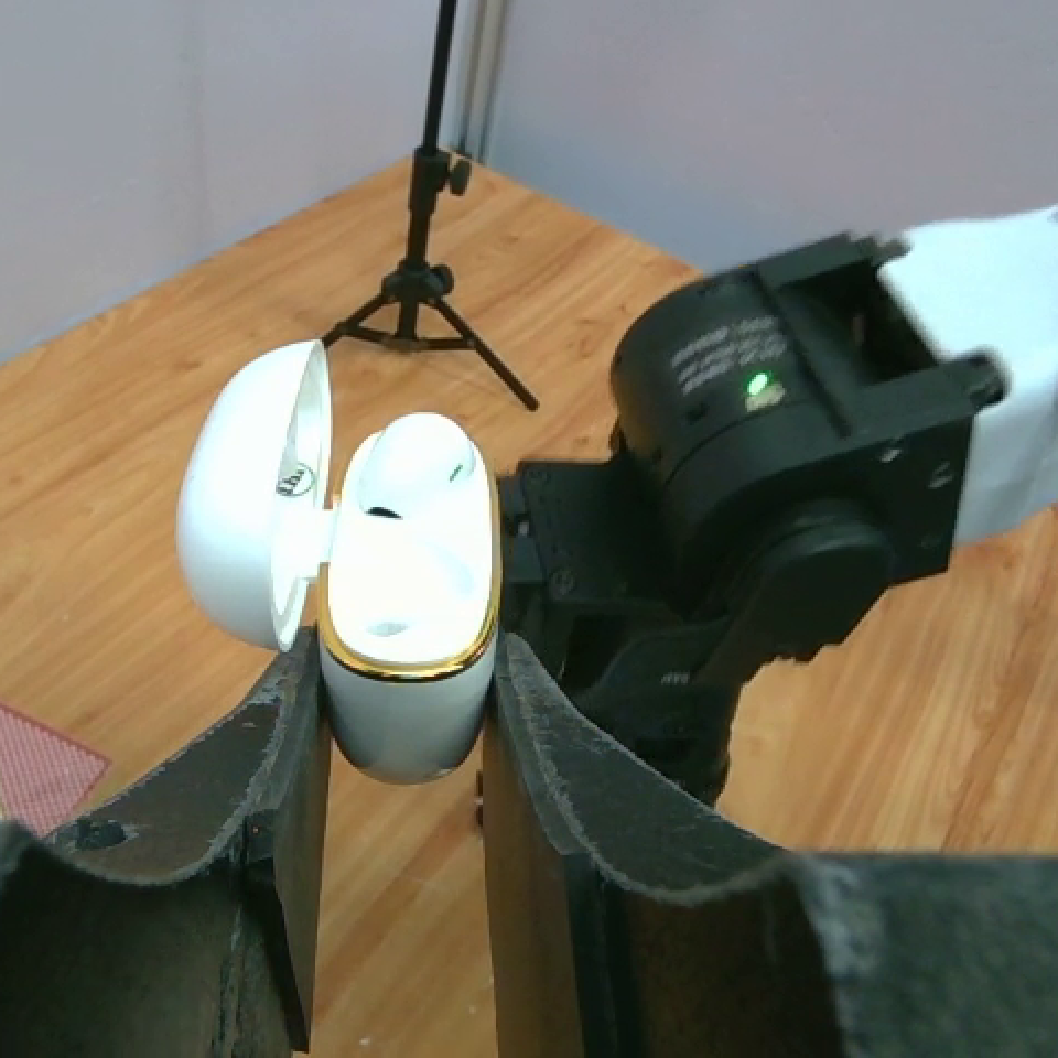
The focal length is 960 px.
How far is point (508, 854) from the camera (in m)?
0.104
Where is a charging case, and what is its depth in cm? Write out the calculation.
Position in the image: (386, 552)
Edge pixels: (217, 402), (489, 681)
Apparent size = √((489 - 217)² + (681 - 402)²) = 390 px
Actual size ≈ 4.7 cm
Distance from the camera = focal length × actual size / apparent size = 960 × 4.7 / 390 = 11.6 cm
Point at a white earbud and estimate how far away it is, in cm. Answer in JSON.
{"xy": [419, 461], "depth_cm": 13.0}
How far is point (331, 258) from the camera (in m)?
0.776
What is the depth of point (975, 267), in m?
0.213
